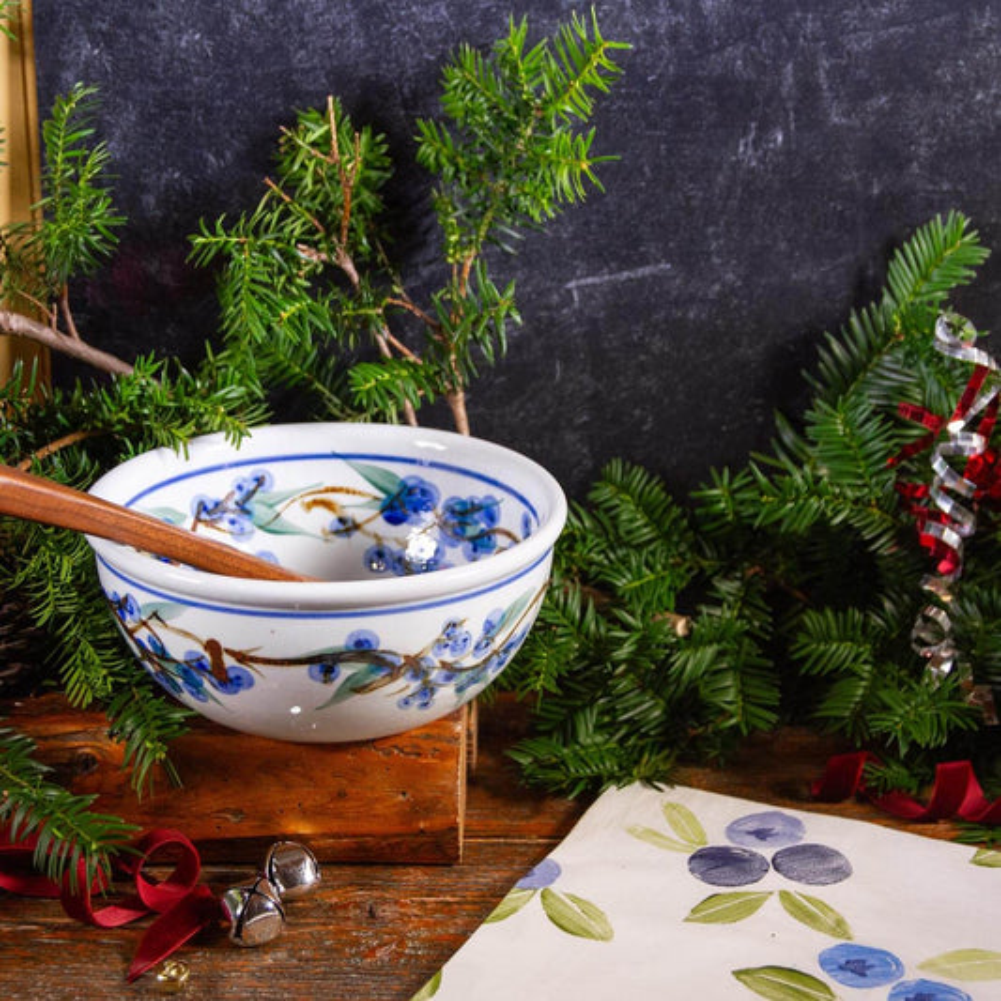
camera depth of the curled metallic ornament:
92 centimeters
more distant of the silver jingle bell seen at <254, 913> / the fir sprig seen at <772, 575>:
The fir sprig
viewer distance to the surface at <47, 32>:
94 centimeters
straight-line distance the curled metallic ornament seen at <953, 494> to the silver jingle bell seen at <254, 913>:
39 centimeters
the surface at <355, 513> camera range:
93 centimeters
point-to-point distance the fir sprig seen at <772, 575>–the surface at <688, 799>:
15 centimeters
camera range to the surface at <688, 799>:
90 centimeters
